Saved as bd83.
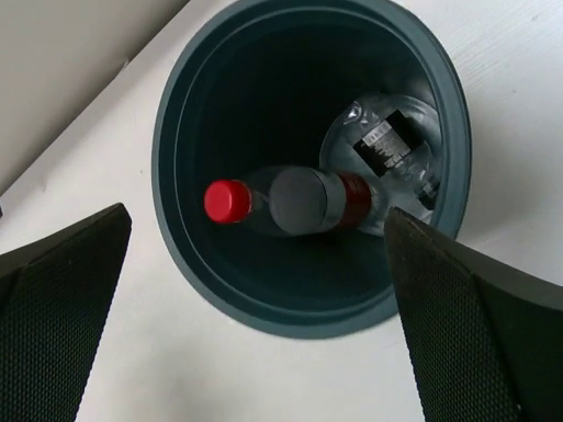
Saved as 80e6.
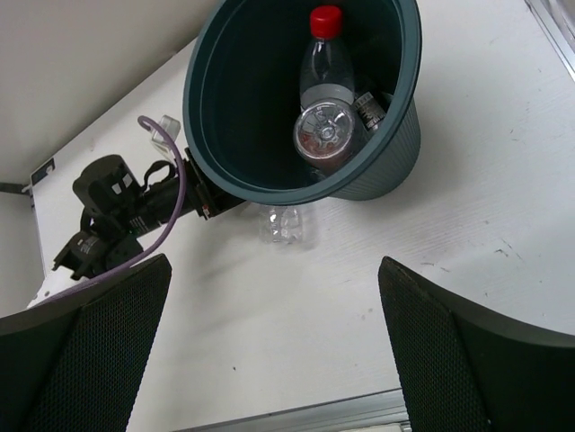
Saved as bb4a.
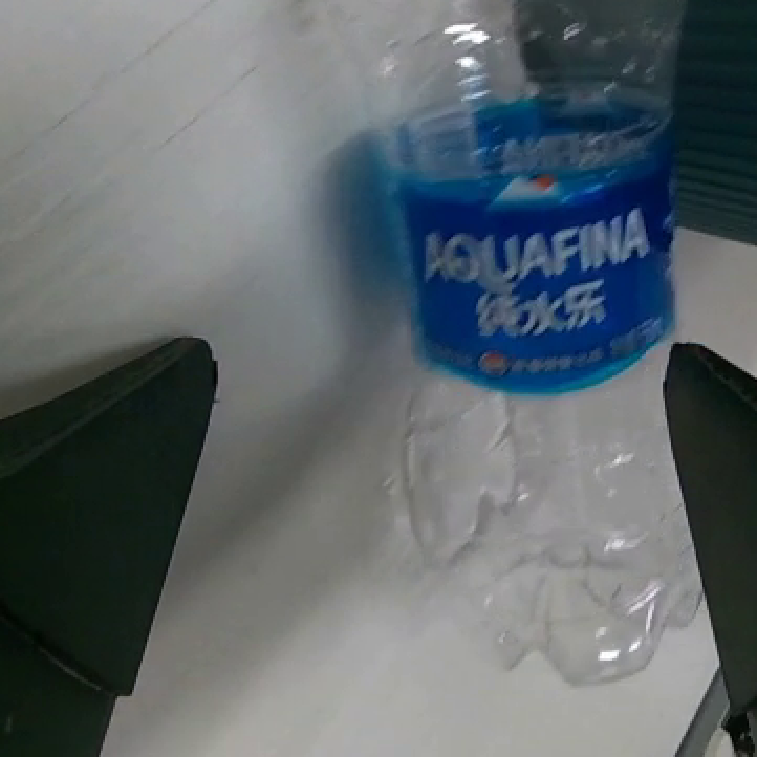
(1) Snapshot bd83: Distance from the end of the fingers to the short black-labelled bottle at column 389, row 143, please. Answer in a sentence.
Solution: The short black-labelled bottle at column 389, row 143 is located 291 mm from the end effector's fingertips.
